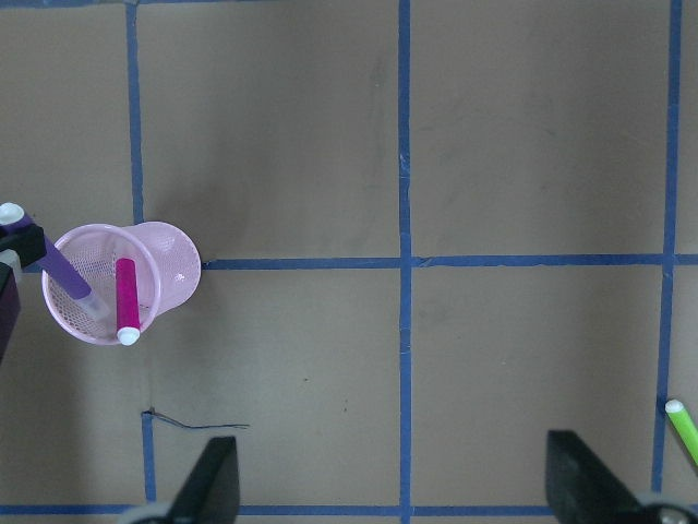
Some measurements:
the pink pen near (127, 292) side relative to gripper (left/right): Left.
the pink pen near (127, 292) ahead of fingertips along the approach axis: 23cm.
